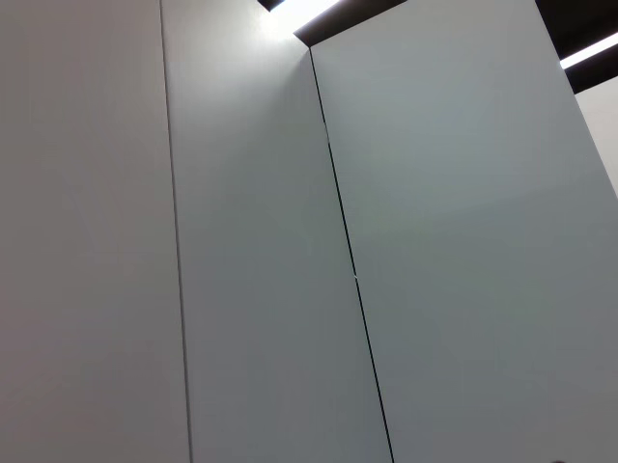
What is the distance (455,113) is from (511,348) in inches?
16.76

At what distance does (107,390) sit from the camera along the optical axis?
0.51m

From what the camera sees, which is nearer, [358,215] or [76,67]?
[76,67]

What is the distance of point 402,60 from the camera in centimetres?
115.7

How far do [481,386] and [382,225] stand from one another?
33.3 centimetres

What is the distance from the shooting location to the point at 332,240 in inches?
41.80

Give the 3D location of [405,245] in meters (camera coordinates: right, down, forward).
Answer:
(0.185, 0.021, 1.060)

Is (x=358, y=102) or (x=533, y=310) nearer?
(x=533, y=310)

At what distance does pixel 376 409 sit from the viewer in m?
0.99

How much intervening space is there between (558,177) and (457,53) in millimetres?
313

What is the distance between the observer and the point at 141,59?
711 mm

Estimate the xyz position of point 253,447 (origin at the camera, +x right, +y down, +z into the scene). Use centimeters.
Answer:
(-5.5, 24.1, 66.7)

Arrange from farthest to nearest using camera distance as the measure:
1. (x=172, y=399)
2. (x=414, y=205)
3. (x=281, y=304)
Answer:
1. (x=414, y=205)
2. (x=281, y=304)
3. (x=172, y=399)

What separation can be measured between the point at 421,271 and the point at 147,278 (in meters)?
0.57

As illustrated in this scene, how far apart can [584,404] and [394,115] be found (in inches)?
23.62

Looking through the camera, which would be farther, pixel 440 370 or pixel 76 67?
pixel 440 370

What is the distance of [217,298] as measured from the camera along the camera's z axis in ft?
2.28

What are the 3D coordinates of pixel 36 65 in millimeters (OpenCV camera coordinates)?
(-251, -160, 560)

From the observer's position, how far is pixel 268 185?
0.91 metres

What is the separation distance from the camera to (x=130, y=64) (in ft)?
2.26

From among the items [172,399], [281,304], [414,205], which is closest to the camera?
[172,399]

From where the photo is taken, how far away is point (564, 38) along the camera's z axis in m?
3.09

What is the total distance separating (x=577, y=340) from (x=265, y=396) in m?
0.47
